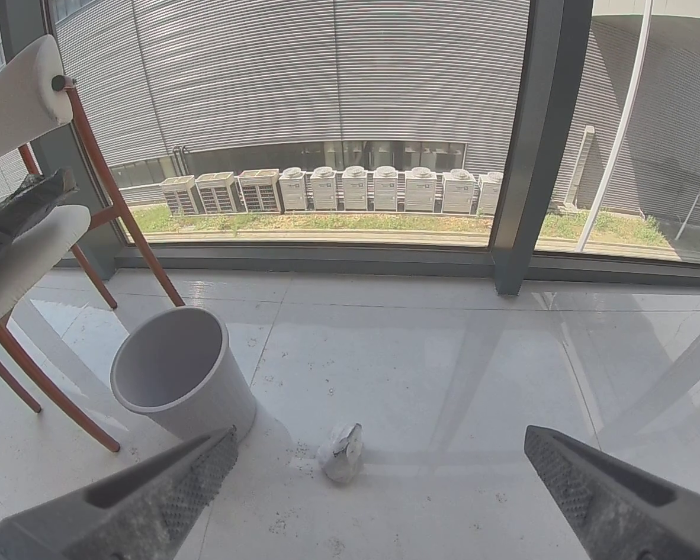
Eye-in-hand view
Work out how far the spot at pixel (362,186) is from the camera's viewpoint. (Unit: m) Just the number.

0.888

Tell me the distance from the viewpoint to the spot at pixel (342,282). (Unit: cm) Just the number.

95.8

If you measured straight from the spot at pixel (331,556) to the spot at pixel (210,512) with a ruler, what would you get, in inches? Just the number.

9.8

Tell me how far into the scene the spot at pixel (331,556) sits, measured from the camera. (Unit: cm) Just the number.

41.9

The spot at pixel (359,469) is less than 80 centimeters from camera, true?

Yep.

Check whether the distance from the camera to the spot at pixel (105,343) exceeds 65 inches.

Nope.

